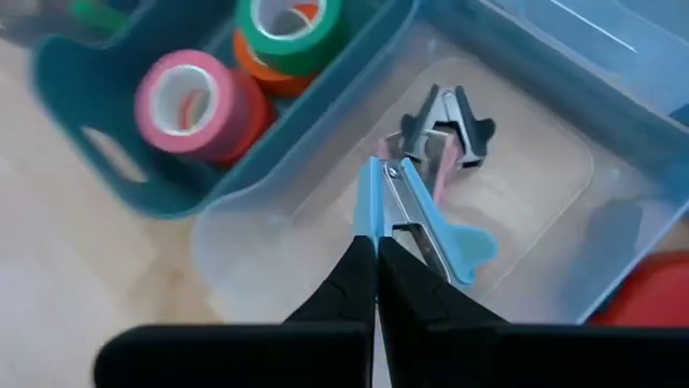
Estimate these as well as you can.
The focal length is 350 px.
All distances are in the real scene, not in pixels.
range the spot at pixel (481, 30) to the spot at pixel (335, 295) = 193 millimeters
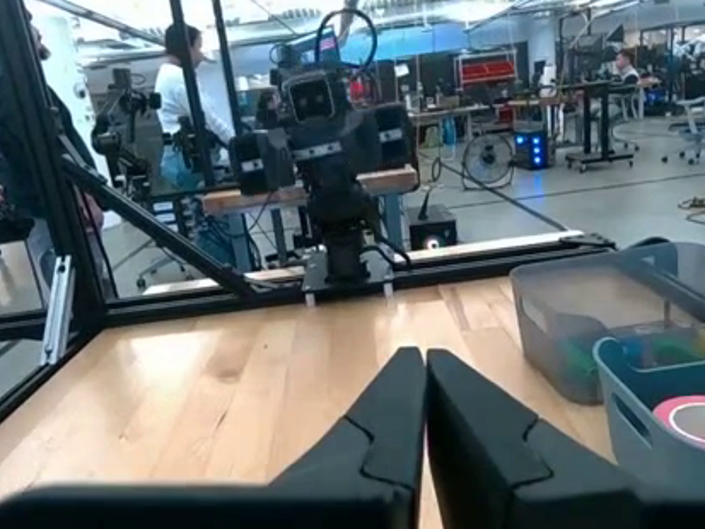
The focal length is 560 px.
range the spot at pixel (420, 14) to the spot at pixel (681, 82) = 2439 millimeters
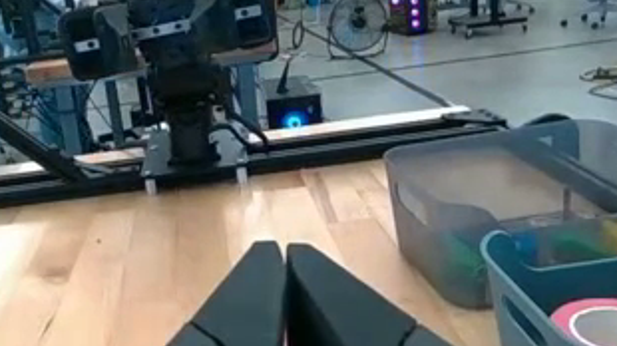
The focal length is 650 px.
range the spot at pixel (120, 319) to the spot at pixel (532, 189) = 354 millimeters
